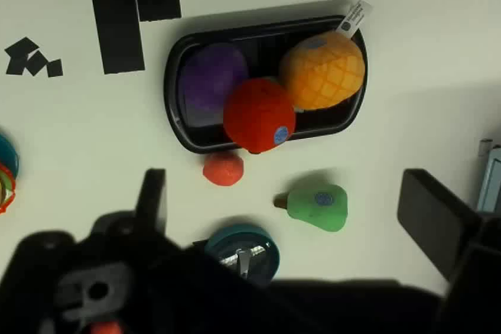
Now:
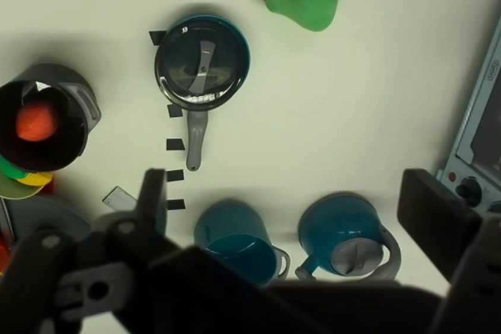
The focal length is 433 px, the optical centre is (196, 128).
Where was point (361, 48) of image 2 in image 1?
[369, 226]
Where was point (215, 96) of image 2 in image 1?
hidden
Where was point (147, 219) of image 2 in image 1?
on the gripper
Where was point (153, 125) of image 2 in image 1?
hidden
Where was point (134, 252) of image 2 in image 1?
on the gripper
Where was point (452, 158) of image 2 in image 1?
hidden
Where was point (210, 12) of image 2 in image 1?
[242, 223]
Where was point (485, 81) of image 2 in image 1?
hidden
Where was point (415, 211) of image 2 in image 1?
on the gripper
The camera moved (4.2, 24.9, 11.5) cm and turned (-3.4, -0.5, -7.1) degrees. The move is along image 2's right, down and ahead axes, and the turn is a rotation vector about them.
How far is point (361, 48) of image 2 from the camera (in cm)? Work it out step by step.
In image 1: (369, 226)
Lens distortion: small
Corrected for the turn = (369, 226) rotated by (3.4, 0.5, 7.1) degrees = (359, 220)
Parallax in y = 220 - 48 = 172 px
Pixels from centre = 220 - 128 = 92 px
Depth = (focal length * move down - pixels from centre * move ahead) / parallax = (433 * 24.9 - 92 * 11.5) / 172 = (10781.7 - 1058) / 172 = 9723.7 / 172 = 56.5 cm
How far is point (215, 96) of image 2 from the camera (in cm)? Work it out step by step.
In image 1: hidden, so can't triangulate
Estimated depth ≈ 54.1 cm
